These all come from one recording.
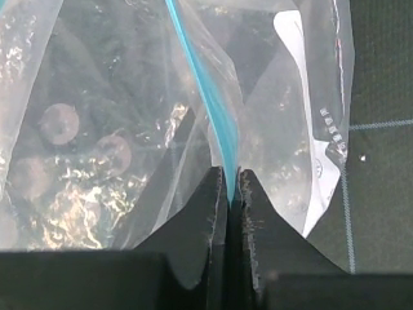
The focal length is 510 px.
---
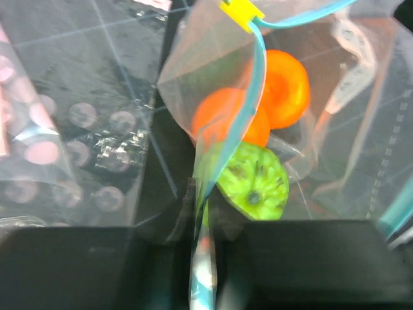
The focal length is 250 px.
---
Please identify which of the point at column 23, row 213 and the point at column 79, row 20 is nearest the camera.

the point at column 23, row 213

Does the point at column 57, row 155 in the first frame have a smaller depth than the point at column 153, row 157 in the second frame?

no

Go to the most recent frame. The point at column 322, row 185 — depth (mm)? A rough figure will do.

354 mm

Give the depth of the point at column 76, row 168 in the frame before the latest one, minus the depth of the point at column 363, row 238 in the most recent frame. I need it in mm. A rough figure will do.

291 mm

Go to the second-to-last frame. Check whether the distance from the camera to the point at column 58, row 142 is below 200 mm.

no

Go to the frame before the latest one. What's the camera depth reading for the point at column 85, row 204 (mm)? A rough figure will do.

325 mm

